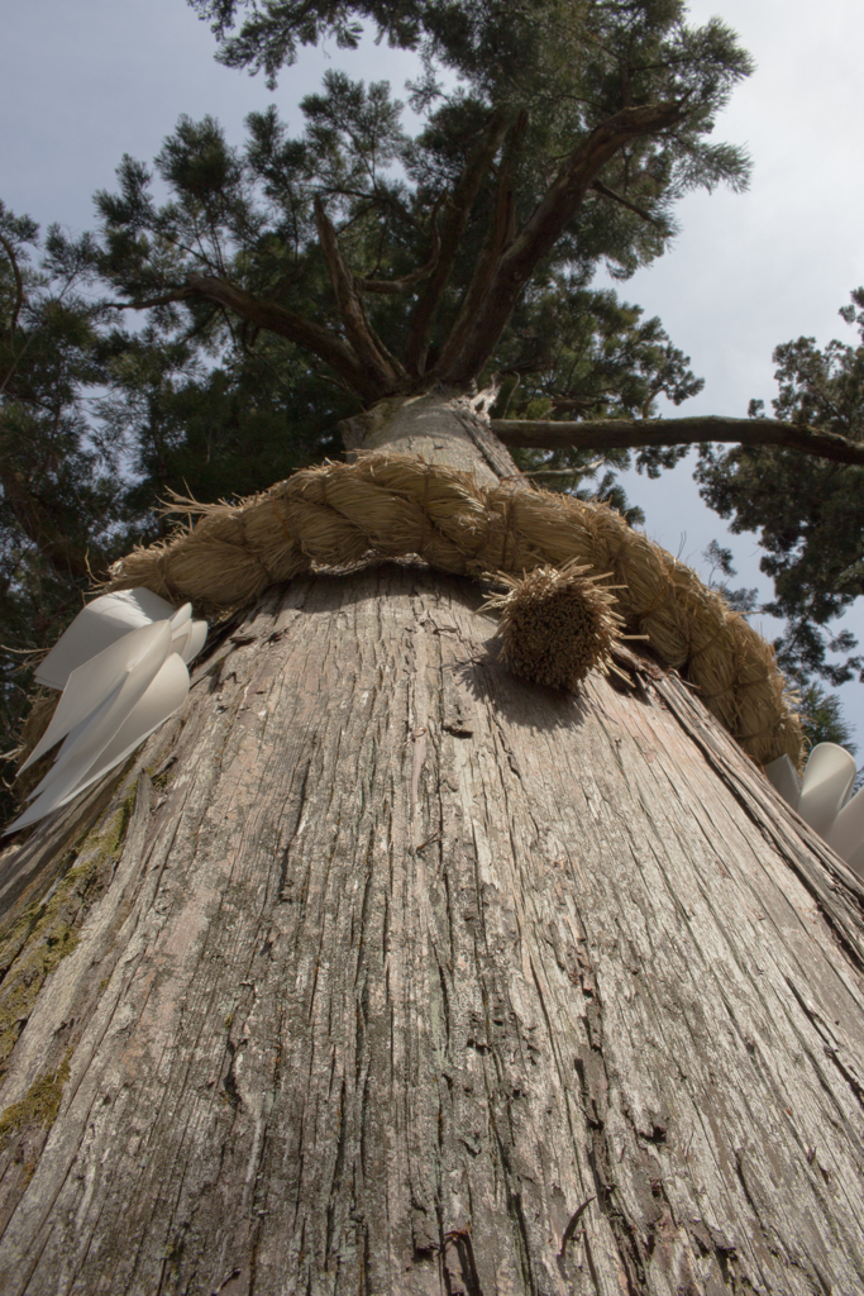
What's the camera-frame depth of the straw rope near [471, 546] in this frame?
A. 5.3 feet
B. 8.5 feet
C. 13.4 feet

A

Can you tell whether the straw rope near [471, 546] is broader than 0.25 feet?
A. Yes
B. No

A

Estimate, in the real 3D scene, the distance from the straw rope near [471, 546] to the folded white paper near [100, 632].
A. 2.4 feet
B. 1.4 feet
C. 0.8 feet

A

